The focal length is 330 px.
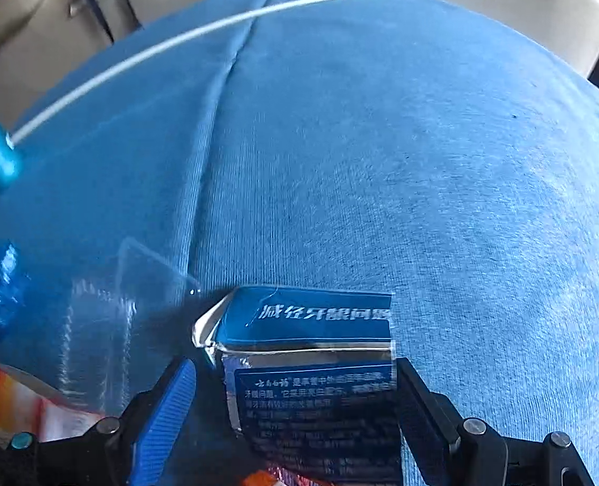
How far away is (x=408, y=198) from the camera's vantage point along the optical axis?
0.513 feet

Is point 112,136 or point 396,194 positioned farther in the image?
point 112,136

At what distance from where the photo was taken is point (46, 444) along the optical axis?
0.055 meters

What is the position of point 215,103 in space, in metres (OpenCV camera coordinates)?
(-0.062, -0.106, 0.221)

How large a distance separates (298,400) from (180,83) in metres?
0.268

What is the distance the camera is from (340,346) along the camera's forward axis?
99 mm

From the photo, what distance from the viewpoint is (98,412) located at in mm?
119

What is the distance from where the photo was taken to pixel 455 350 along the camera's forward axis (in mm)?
117

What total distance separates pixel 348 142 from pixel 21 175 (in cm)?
32.0

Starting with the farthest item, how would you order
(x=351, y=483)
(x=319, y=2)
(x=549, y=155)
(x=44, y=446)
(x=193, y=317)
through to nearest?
(x=319, y=2), (x=549, y=155), (x=193, y=317), (x=351, y=483), (x=44, y=446)

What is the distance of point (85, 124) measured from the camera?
9.89 inches

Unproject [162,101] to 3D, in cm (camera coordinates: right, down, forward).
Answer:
(-11.3, -12.2, 23.8)

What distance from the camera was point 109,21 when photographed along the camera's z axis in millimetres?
431

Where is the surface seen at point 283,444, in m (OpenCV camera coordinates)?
(-0.005, 0.067, 0.093)

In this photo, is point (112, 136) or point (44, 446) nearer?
point (44, 446)

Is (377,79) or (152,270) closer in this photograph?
(152,270)

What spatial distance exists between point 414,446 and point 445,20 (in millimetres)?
384

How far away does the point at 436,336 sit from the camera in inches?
4.78

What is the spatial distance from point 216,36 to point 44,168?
22.2 centimetres

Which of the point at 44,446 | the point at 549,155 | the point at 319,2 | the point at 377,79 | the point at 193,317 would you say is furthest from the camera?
the point at 319,2

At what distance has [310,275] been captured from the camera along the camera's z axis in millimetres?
142

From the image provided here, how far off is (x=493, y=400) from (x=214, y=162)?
19.1cm

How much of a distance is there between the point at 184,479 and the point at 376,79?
0.265 metres
